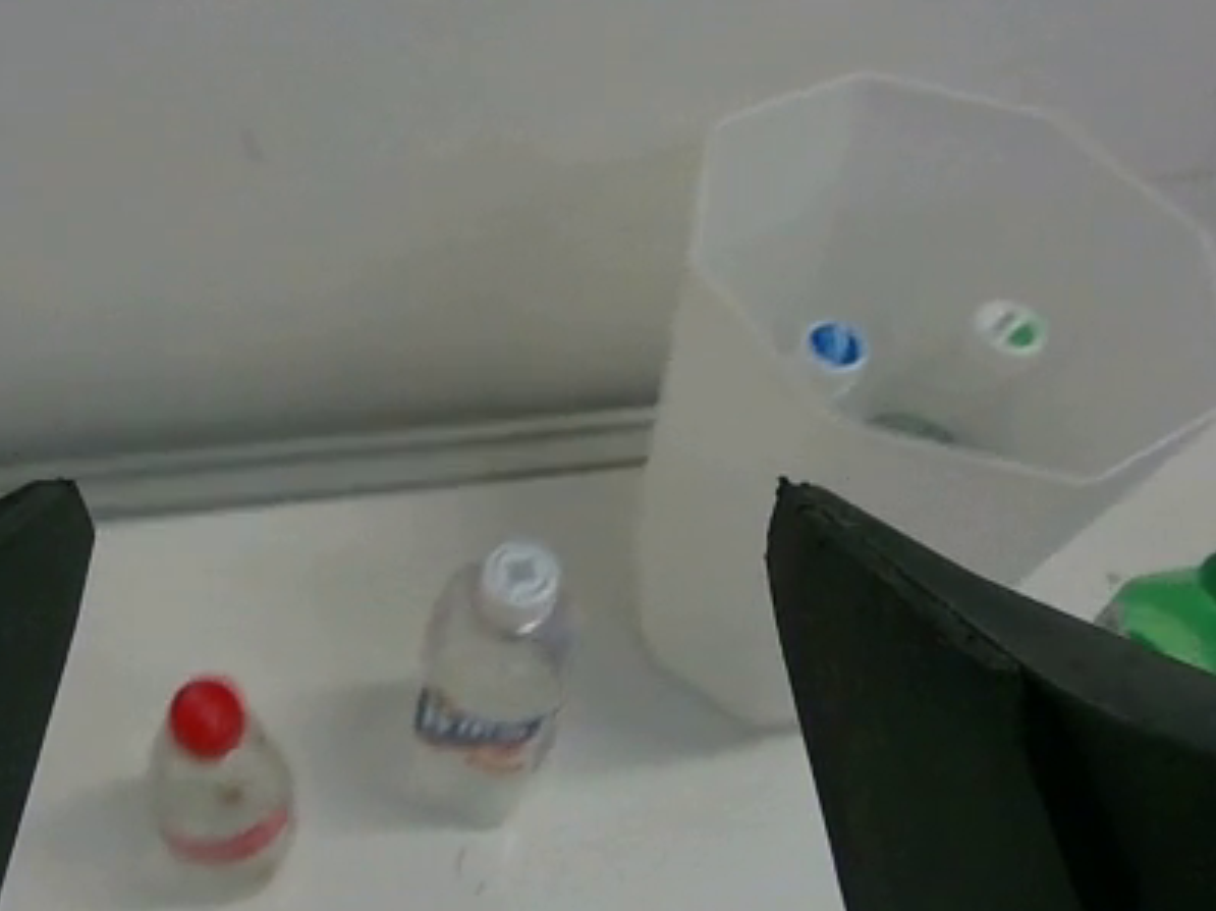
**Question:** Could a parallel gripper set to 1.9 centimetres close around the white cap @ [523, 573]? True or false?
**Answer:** false

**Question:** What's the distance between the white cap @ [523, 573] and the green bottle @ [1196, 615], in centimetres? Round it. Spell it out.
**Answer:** thirty-four centimetres

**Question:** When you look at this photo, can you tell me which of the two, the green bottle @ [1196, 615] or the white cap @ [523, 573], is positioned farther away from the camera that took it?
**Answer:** the green bottle

